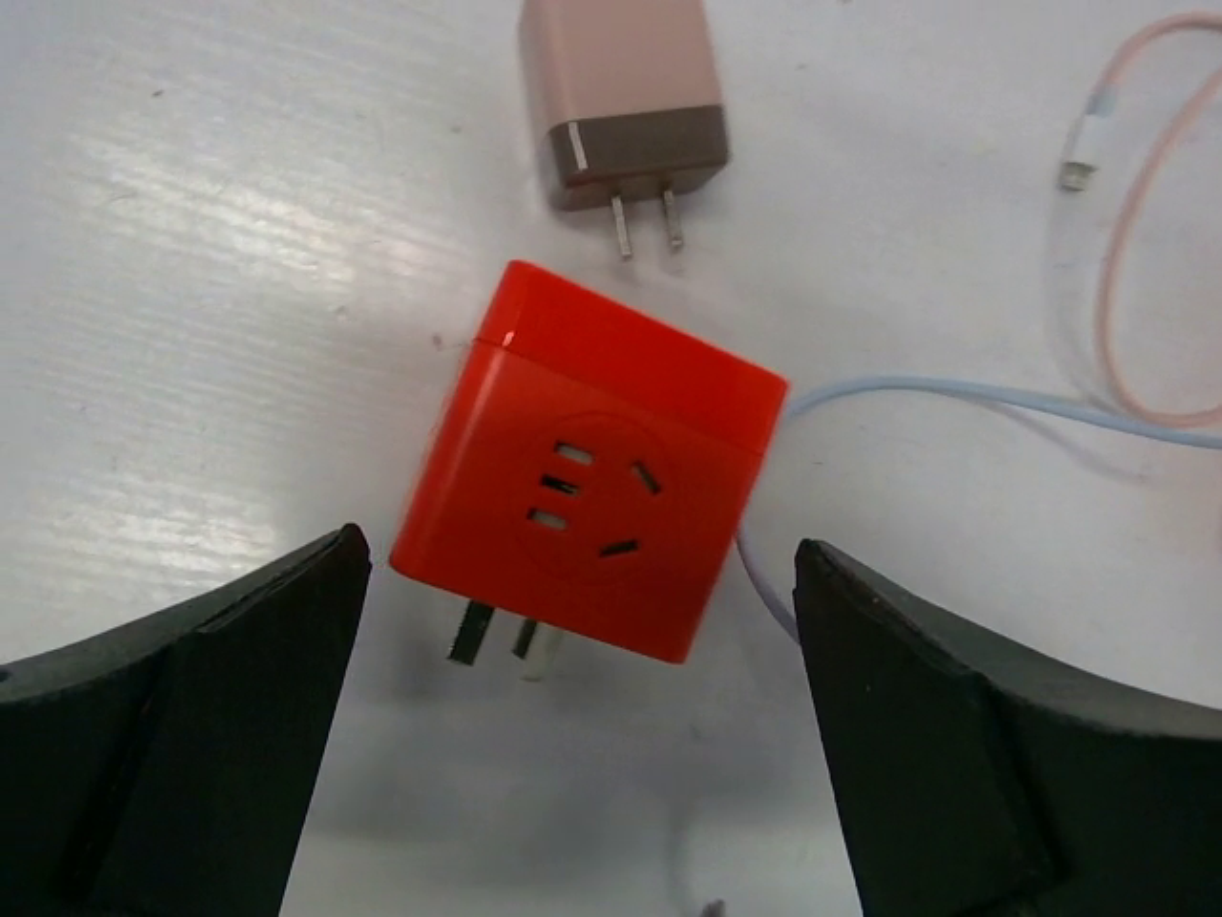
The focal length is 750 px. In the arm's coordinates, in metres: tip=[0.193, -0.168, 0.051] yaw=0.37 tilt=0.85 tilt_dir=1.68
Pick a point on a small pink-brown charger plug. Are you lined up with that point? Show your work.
Small pink-brown charger plug: pixel (627, 96)
Where the gripper would land, going straight down: (578, 552)
Gap right in the image ≈ 0.013 m
Gap up in the image ≈ 0.096 m
Image right, in the arm's axes = (cos(yaw), sin(yaw)) = (cos(0.37), sin(0.37)) = (0.932, 0.362)
Image up, in the arm's axes = (-sin(yaw), cos(yaw)) = (-0.362, 0.932)
Move = gap right * image right + gap up * image up = 0.013 * (0.932, 0.362) + 0.096 * (-0.362, 0.932) = (-0.023, 0.094) m
Goal = tip + move = (0.193, -0.168) + (-0.023, 0.094) = (0.170, -0.074) m
Length of the move = sqrt((-0.023)^2 + 0.094^2) = 0.097 m
Lined up (within 0.02 m)? 0.097 >= 0.02, so no
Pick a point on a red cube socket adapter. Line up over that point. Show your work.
Red cube socket adapter: pixel (611, 440)
Where the gripper would land, going straight down: (578, 552)
Gap right in the image ≈ 0.001 m
Gap up in the image ≈ 0.023 m
Image right, in the arm's axes = (cos(yaw), sin(yaw)) = (cos(0.37), sin(0.37)) = (0.932, 0.362)
Image up, in the arm's axes = (-sin(yaw), cos(yaw)) = (-0.362, 0.932)
Move = gap right * image right + gap up * image up = 0.001 * (0.932, 0.362) + 0.023 * (-0.362, 0.932) = (-0.007, 0.022) m
Goal = tip + move = (0.193, -0.168) + (-0.007, 0.022) = (0.186, -0.146) m
Length of the move = sqrt((-0.007)^2 + 0.022^2) = 0.023 m
Lined up before moving (within 0.02 m)? 0.023 >= 0.02, so no
